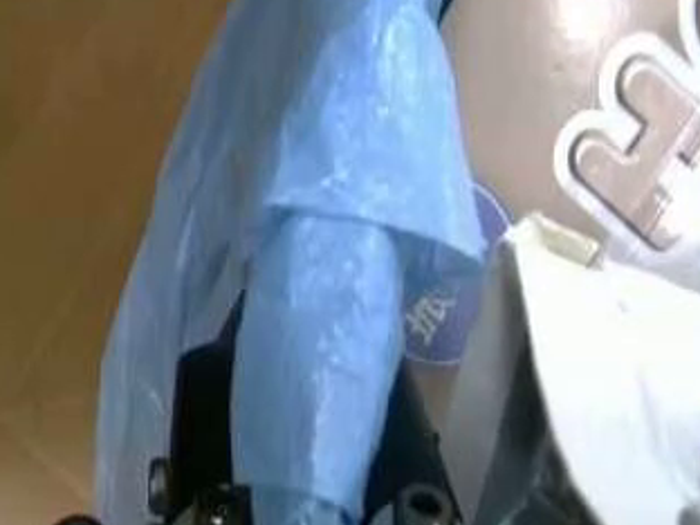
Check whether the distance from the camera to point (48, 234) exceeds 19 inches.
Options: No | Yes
Yes
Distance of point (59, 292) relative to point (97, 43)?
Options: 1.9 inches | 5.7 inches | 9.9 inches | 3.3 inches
9.9 inches
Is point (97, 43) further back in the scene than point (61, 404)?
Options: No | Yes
Yes
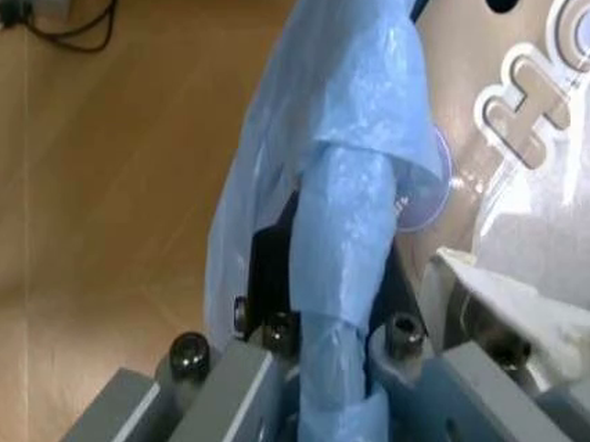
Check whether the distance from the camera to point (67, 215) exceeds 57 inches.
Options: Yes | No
No
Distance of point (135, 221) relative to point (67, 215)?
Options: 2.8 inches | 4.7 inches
4.7 inches
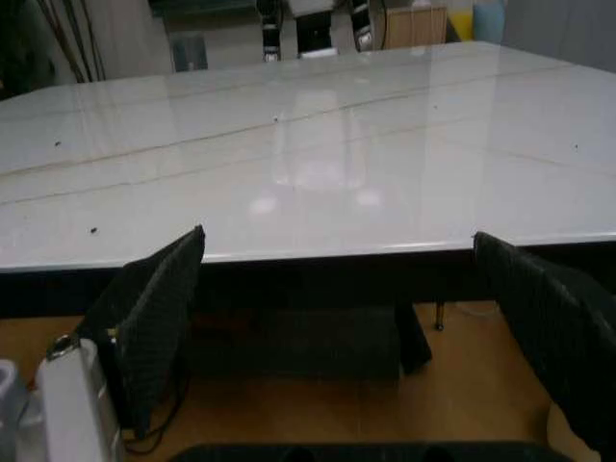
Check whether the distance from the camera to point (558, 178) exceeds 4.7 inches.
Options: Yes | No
Yes
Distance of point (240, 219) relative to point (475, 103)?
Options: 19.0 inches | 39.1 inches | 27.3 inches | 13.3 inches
13.3 inches
